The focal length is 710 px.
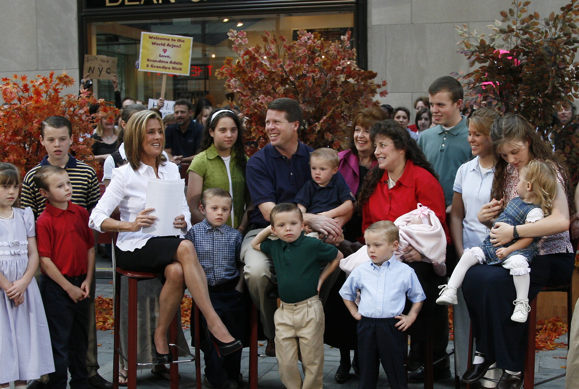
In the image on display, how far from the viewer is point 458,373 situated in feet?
16.3

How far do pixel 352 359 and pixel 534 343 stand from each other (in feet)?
7.29

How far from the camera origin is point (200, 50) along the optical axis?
12.8 metres

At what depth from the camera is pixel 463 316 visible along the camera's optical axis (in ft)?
16.7

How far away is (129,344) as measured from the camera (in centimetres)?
485

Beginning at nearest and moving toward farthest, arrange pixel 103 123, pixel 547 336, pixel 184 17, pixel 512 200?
pixel 512 200, pixel 547 336, pixel 103 123, pixel 184 17

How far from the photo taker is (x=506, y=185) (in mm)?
4698

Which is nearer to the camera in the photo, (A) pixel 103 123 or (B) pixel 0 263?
(B) pixel 0 263

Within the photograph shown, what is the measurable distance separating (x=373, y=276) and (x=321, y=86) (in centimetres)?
204

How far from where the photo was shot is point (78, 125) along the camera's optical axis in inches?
266

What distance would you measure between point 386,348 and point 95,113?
4.24 metres

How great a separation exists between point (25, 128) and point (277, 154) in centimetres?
249

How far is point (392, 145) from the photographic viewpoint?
497 cm

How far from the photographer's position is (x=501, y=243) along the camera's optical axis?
4352 mm

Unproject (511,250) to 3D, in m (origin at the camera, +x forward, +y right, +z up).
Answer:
(4.32, 1.37, -0.34)

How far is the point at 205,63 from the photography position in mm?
12711

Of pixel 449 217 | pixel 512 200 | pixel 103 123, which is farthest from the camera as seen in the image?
pixel 103 123

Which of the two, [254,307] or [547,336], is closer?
[254,307]

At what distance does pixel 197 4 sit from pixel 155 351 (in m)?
8.62

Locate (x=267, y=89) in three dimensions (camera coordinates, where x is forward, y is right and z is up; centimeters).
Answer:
(608, -19, 88)

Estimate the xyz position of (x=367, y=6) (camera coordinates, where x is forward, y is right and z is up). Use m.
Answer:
(11.90, 1.30, 3.12)

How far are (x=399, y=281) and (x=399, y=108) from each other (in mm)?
6702
